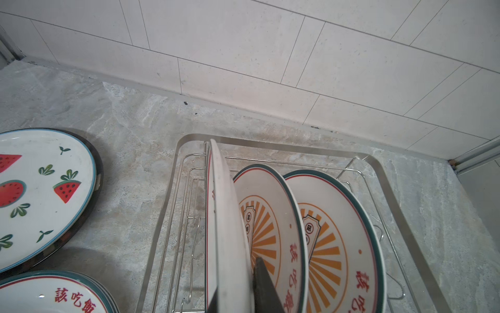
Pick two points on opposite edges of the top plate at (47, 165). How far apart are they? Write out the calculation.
Actual span ~ 18.3 cm
Edges: (47, 129), (47, 246)
Span in the image = 246 - 129 = 117 px
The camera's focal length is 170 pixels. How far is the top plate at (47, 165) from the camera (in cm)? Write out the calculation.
Distance = focal length * actual span / span in the image = 170 * 18.3 / 117 = 26.6 cm
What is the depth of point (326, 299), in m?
0.164
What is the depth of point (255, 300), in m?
0.070
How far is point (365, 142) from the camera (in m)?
0.471
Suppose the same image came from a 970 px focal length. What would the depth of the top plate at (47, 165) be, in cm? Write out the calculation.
Distance = focal length * actual span / span in the image = 970 * 18.3 / 117 = 151.7 cm
